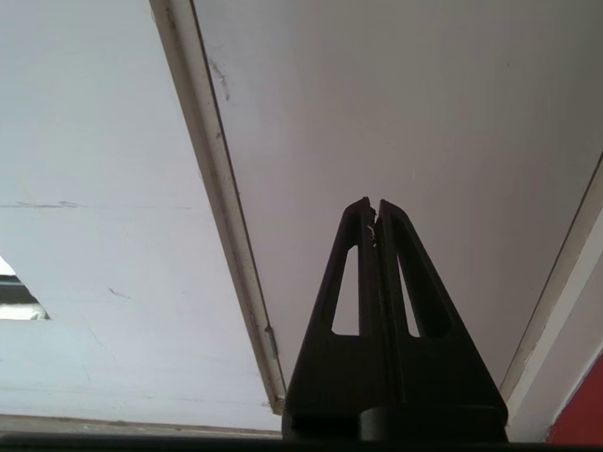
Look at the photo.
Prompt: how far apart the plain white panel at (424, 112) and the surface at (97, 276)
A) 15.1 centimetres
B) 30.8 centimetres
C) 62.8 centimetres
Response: C

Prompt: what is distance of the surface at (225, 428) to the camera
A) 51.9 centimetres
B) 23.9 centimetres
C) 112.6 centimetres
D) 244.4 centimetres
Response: C

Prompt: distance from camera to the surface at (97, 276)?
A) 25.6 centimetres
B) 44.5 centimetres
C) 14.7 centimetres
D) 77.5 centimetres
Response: D

